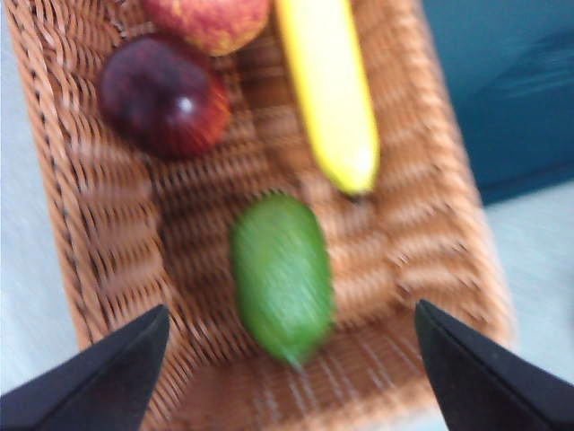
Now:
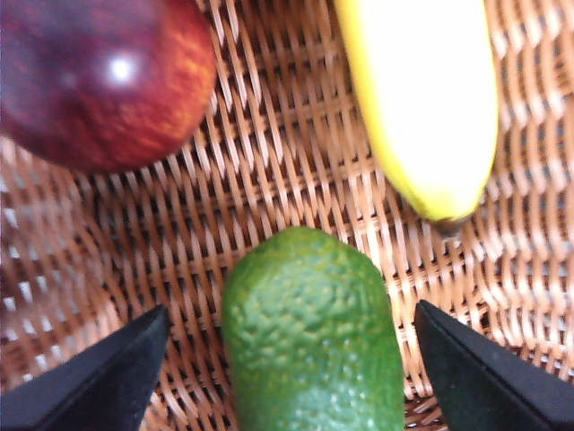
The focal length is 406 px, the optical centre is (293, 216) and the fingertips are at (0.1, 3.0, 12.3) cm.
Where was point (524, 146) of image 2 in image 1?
[394, 159]
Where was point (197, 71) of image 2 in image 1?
[223, 108]
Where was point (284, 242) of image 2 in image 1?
[267, 201]
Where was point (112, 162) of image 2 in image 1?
[179, 152]
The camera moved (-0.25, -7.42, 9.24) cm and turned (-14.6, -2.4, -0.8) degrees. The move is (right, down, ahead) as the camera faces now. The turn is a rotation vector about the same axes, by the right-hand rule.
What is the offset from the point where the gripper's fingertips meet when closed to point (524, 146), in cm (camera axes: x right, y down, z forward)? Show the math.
Match in image 1: (394, 159)
Lens distortion: small
Without the rotation = (394, 159) rotated by (14.6, 2.4, 0.8) degrees = (422, 47)
Shift in x = 422 - 524 = -102 px
Pixels from centre = 422 - 293 = 129 px
Depth = (focal length × move right - pixels from centre × move ahead) / shift = (406 × (-0.25) - 129 × 9.24) / (-102) = (-101.5 - 1191.96) / (-102) = -1293.46 / (-102) = 12.7 cm
Right of the camera = (x - centre x) × depth / focal length = (524 - 293) × 12.7 / 406 = 7.2 cm
Down from the camera = (y - centre y) × depth / focal length = (146 - 216) × 12.7 / 406 = -2.2 cm
Offset = (right, down, depth) - fingertips = (7.2, -2.2, 12.7) - (0.1, 3.0, 12.3) = (7.1, -5.2, 0.4) cm
Between the fingers? no
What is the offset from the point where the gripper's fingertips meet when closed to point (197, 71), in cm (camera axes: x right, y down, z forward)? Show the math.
Match in image 1: (223, 108)
Lens distortion: small
Without the rotation = (223, 108) rotated by (14.6, 2.4, 0.8) degrees = (236, -13)
Shift in y = -13 - 71 = -84 px
Pixels from centre = -13 - 216 = -229 px
Depth = (focal length × move down - pixels from centre × move ahead) / shift = (406 × (-7.42) - (-229) × 9.24) / (-84) = (-3012.52 - (-2115.96)) / (-84) = -896.56 / (-84) = 10.7 cm
Right of the camera = (x - centre x) × depth / focal length = (197 - 293) × 10.7 / 406 = -2.5 cm
Down from the camera = (y - centre y) × depth / focal length = (71 - 216) × 10.7 / 406 = -3.8 cm
Offset = (right, down, depth) - fingertips = (-2.5, -3.8, 10.7) - (0.1, 3.0, 12.3) = (-2.6, -6.8, -1.6) cm
Between the fingers? no
